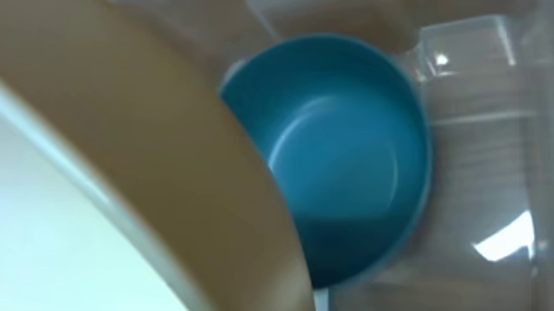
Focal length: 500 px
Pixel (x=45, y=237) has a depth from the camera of 14.5 centimeters.
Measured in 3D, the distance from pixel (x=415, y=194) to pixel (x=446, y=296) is 7.2 centimeters.
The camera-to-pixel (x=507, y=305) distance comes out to 30.9 centimeters.
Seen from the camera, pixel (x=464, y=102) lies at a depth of 34.4 centimeters.
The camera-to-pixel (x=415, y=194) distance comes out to 33.3 centimeters.
